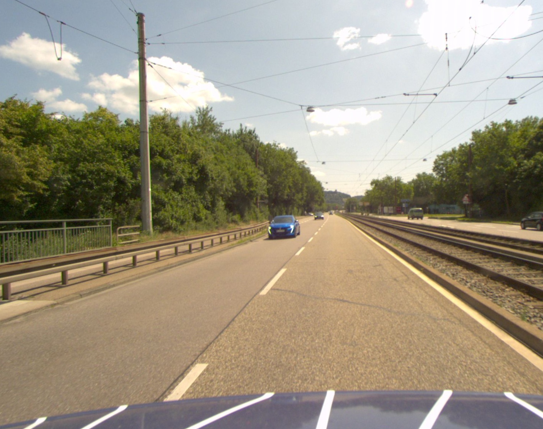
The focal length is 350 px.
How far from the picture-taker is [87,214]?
19.2 m

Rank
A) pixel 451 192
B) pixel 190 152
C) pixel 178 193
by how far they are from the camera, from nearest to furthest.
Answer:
1. pixel 178 193
2. pixel 190 152
3. pixel 451 192

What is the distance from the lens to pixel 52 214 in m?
17.5

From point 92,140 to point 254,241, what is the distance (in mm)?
9744

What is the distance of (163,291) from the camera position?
8.32 m

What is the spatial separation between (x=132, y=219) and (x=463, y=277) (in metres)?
17.2

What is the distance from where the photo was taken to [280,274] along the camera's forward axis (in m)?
9.30

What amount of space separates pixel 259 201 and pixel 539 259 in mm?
47833

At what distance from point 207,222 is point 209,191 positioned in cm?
333

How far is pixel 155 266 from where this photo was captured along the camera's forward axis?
11746 millimetres

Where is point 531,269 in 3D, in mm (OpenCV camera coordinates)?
(7011, 1472, 8222)

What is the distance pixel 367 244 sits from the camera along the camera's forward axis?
57.0ft

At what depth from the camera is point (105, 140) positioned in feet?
69.7

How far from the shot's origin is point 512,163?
136ft

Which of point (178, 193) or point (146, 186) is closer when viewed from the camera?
point (146, 186)

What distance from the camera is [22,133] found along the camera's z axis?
1650cm

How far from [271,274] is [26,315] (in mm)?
5035

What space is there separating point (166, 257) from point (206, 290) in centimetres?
652

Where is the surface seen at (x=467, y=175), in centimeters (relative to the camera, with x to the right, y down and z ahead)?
(3492, -686, 5629)

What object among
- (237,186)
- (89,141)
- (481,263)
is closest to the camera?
(481,263)

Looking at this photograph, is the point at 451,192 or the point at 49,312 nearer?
the point at 49,312

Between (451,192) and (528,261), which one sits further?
(451,192)

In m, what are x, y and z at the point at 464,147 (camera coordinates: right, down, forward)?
(34.64, -12.04, 56.77)
